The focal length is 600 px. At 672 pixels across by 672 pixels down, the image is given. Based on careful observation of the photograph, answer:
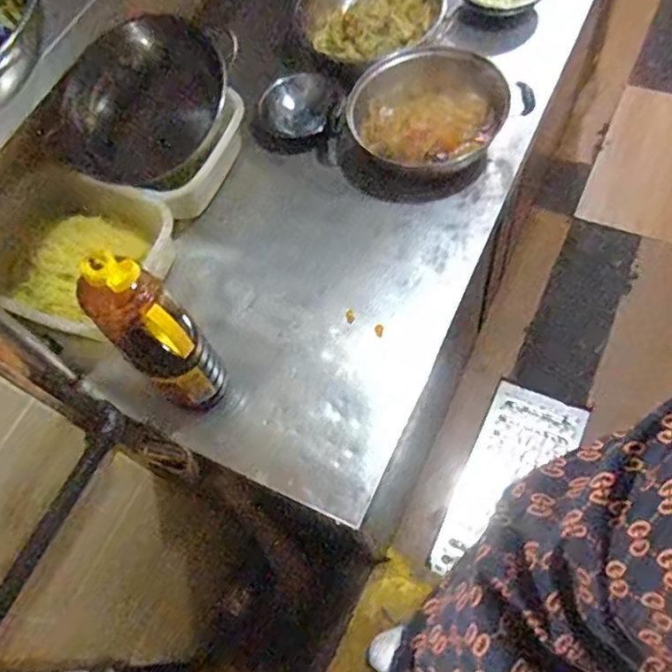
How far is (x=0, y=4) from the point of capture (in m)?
0.720

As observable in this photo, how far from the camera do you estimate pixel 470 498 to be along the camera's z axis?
165.6 cm

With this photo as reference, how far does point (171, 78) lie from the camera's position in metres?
1.106

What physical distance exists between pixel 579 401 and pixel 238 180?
1.181 m

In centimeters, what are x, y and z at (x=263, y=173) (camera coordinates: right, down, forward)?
(-13.7, -30.4, 114.4)

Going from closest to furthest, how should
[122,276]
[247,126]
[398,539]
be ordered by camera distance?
1. [122,276]
2. [247,126]
3. [398,539]

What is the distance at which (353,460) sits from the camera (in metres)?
0.876

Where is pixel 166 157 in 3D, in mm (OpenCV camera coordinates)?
(-313, -330, 1121)

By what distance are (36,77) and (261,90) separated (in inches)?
15.32

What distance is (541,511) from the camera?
1.022 ft

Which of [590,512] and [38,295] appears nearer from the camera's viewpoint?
[590,512]

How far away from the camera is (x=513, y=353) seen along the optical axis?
182.5 cm

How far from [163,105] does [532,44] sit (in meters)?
0.744

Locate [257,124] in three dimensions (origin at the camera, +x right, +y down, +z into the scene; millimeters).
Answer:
(-149, -398, 1148)

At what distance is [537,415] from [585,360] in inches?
9.84

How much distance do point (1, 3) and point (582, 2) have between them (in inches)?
43.83

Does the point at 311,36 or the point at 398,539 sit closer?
the point at 311,36

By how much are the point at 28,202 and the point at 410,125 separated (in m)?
0.677

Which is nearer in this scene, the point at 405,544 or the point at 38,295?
the point at 38,295

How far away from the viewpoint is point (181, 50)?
1107 millimetres

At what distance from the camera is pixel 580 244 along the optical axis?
6.537ft

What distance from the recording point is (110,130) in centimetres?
108.3

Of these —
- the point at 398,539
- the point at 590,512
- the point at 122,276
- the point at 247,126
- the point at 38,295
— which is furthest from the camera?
the point at 398,539
